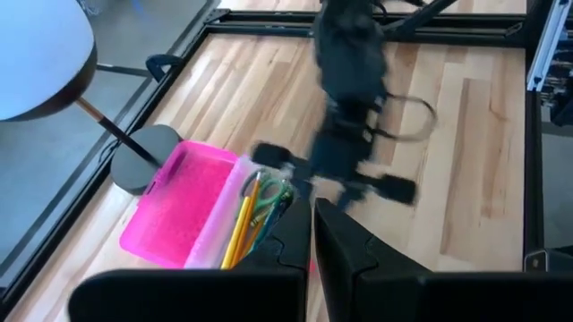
Between the point at (86, 124) and the point at (496, 145), which is at greater depth? The point at (86, 124).
distance camera the point at (295, 161) 13.2 in.
Is the point at (513, 205) further away from the camera than the point at (62, 122)? No.
which is deeper the point at (488, 75) or the point at (105, 71) The point at (105, 71).
